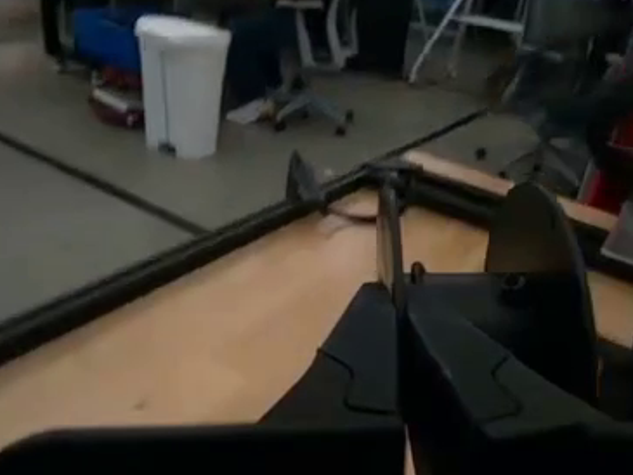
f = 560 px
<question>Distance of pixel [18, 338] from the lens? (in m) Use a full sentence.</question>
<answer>Looking through the camera, pixel [18, 338] is about 0.386 meters away.</answer>
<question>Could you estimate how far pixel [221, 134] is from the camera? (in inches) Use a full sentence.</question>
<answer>In this image, the depth of pixel [221, 134] is roughly 131.5 inches.</answer>
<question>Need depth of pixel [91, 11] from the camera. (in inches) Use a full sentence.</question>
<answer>Pixel [91, 11] has a depth from the camera of 128.7 inches.</answer>
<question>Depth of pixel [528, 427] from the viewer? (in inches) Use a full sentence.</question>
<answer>Pixel [528, 427] sits 2.2 inches from the camera.</answer>
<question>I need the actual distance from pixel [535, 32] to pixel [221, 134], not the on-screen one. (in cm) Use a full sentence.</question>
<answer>Pixel [535, 32] and pixel [221, 134] sit about 188.0 centimeters from each other.</answer>
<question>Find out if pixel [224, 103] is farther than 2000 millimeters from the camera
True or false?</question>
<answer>true</answer>
